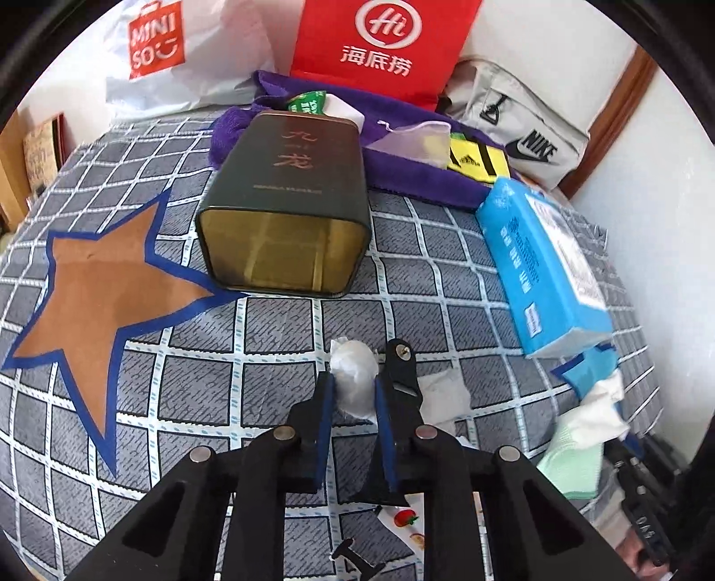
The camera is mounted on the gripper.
How much distance separates the camera from the small white crumpled wad located at (x=353, y=380)? Tell me briefly. The camera is 0.116 m from the small white crumpled wad located at (x=353, y=380).
Camera distance of the dark green rectangular tin located at (x=291, y=210)? Tell me briefly. About 0.104 m from the camera.
Please report the distance between the lens and the grey checked bedspread located at (x=277, y=326). Tell me briefly. 0.143 m, roughly.
how far the dark green rectangular tin located at (x=291, y=210) from the grey checked bedspread located at (x=277, y=326)
Tell me briefly. Close to 0.065 m.
From this vantage point, how far off is the point at (x=384, y=262)? Tell me briefly. The camera is 0.185 m from the point at (x=384, y=262).
